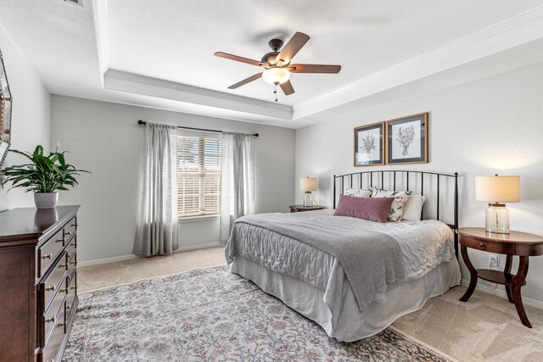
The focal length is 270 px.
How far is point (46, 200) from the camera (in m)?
2.074
